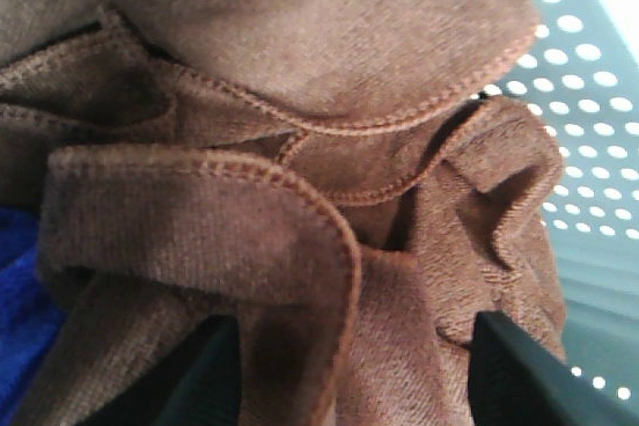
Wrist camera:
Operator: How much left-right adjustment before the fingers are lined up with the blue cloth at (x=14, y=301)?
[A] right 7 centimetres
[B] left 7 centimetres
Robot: [B]
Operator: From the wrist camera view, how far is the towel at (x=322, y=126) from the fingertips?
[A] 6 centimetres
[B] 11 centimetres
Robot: [A]
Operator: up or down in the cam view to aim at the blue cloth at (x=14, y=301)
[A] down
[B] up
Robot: [B]
